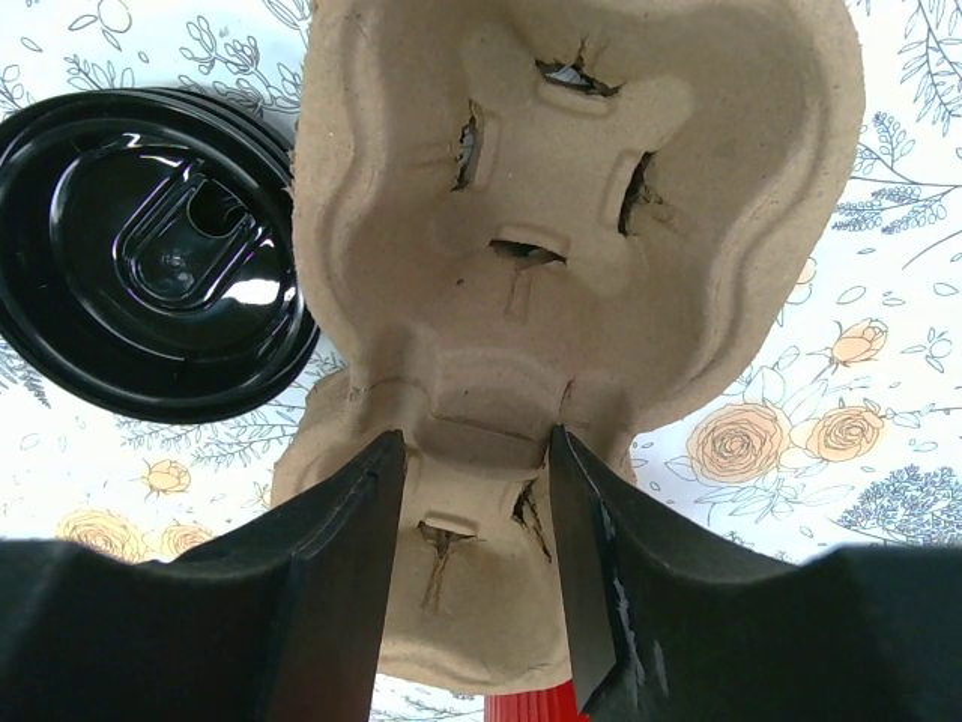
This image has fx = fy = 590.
Given the gripper's current pointing direction, how far ahead of the fingertips is the brown cup carrier (cm)? A rough figure will do. Spell it out. five centimetres
Relative to the hand, does the black lid fall on the left or right? left
Please check if the fingers are aligned to the brown cup carrier within 1.9 centimetres. no
What's the remaining forward stroke to the black lid (cm)? A rough figure will do. Spell it out. four centimetres
